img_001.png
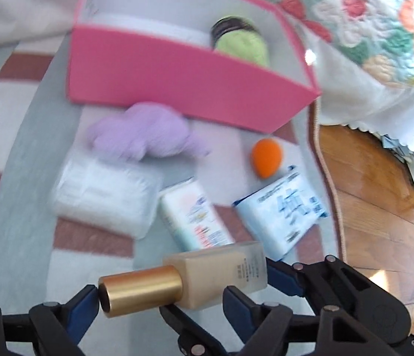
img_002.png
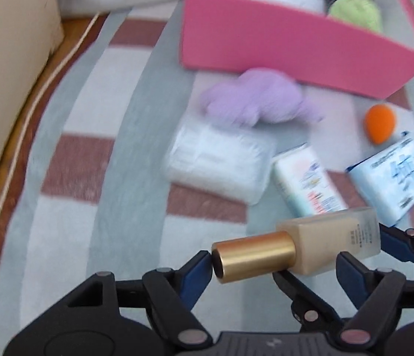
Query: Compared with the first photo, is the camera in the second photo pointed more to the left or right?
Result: left
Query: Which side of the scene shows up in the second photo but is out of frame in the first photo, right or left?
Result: left
